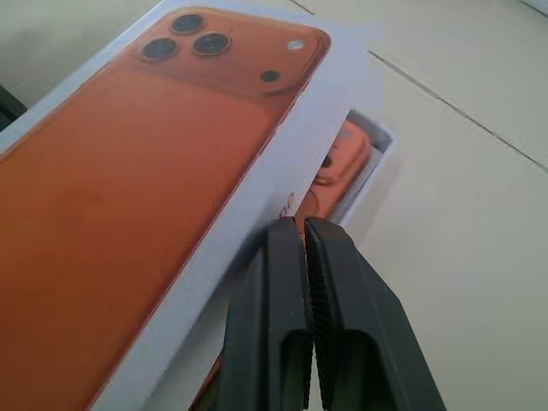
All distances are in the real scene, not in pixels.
Between the spot at x=157, y=107 and the spot at x=160, y=298, the distance is six centimetres.
Taking depth into account, the spot at x=161, y=318 and the spot at x=330, y=55 are ten centimetres apart.
Taking depth into account, the spot at x=167, y=31 and the spot at x=320, y=363 are thirteen centimetres apart.
For the spot at x=167, y=31 versus the spot at x=161, y=318, closer to the camera is the spot at x=161, y=318.
Depth comparison of the spot at x=157, y=107 and the spot at x=160, y=298: the farther is the spot at x=157, y=107.
Of the spot at x=330, y=55 and the spot at x=320, y=363, the one nearer the lens is the spot at x=320, y=363.
